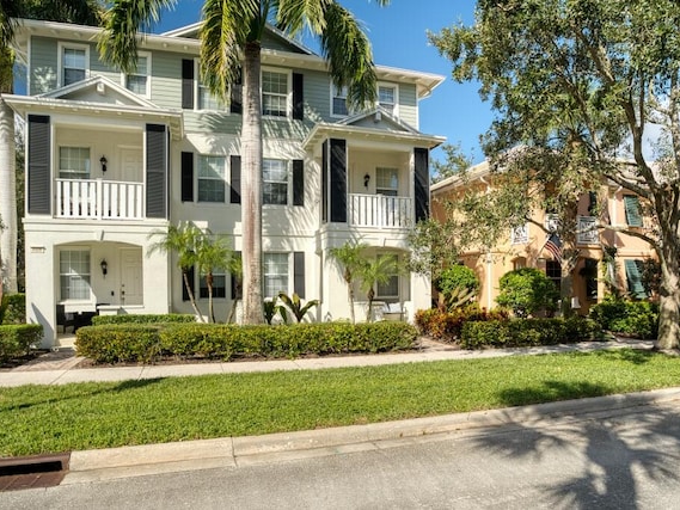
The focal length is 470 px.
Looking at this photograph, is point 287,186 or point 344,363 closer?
point 344,363

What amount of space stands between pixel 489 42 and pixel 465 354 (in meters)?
6.84

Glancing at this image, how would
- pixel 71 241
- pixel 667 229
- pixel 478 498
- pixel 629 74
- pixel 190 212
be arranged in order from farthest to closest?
1. pixel 190 212
2. pixel 71 241
3. pixel 667 229
4. pixel 629 74
5. pixel 478 498

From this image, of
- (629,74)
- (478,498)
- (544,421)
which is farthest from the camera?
(629,74)

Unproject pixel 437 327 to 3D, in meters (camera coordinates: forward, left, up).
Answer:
(13.15, -2.75, -2.04)

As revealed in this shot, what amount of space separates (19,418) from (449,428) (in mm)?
5386

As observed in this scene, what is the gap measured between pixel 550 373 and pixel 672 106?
238 inches

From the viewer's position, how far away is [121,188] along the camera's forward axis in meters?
13.2

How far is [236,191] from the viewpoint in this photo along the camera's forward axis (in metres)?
15.2

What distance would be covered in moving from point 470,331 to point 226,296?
769 cm

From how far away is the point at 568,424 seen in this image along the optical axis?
616 cm

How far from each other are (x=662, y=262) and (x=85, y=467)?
11.8 m

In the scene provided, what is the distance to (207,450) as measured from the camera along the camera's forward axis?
5.11m

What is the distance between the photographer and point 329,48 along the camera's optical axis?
1248 centimetres

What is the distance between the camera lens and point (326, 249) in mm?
14398

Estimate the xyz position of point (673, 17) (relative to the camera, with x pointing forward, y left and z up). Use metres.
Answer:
(7.55, -5.39, 3.85)

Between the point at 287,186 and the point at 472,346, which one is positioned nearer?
the point at 472,346

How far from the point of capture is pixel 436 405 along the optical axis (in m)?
6.40

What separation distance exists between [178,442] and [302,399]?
2.00 meters

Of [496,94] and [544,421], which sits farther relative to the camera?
[496,94]

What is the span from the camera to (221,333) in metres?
10.2

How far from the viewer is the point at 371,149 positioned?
15.5 meters

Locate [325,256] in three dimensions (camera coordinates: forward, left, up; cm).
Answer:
(1452, 44, -4)
